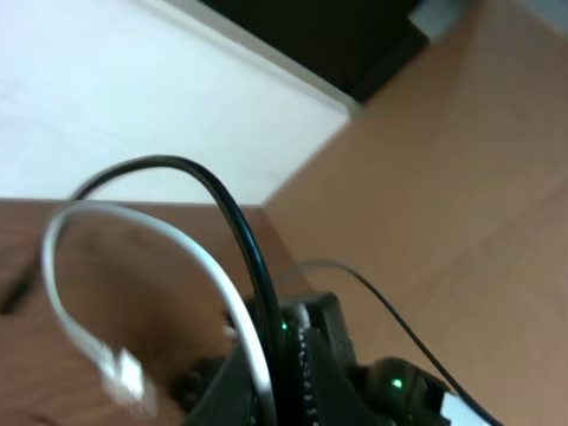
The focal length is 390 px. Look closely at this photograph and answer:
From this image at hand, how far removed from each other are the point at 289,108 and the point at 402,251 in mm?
418

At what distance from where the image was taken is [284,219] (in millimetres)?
1075

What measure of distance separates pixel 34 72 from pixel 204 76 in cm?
22.7

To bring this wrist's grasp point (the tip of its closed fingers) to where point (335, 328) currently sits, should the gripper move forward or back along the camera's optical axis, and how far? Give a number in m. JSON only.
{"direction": "forward", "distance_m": 0.241}

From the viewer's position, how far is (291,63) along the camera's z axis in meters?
0.711

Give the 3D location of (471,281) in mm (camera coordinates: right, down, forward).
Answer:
(403, 146, 824)

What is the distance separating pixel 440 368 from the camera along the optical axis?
2.798 feet

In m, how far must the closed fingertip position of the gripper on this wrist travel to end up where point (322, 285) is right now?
0.933

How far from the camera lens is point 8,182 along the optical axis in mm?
545

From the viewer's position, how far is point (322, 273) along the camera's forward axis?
100.9 cm

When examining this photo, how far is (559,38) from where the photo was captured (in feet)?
2.454

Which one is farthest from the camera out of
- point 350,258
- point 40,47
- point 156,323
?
point 350,258

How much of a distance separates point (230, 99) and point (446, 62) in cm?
51.1

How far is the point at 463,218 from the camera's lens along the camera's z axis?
2.725 feet

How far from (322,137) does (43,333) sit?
0.729 metres

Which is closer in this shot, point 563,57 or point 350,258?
point 563,57

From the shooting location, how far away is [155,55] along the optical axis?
50.6cm

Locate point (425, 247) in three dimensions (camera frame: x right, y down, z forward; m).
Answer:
(0.320, 0.079, 0.872)

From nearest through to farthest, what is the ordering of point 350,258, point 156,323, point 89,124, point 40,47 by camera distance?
point 40,47 < point 89,124 < point 156,323 < point 350,258

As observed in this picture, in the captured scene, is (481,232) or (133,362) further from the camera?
(481,232)

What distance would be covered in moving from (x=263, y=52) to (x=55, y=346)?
53.3 centimetres

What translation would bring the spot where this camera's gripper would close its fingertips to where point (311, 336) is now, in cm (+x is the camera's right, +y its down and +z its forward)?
(0.8, -0.6, -0.9)

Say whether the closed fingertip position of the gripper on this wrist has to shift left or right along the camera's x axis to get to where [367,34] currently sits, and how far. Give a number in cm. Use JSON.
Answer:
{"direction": "right", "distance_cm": 17.5}

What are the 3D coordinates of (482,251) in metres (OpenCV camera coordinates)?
(0.420, 0.081, 0.813)

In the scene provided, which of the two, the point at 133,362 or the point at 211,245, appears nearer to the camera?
the point at 133,362

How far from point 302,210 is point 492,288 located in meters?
0.485

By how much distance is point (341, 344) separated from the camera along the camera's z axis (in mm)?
341
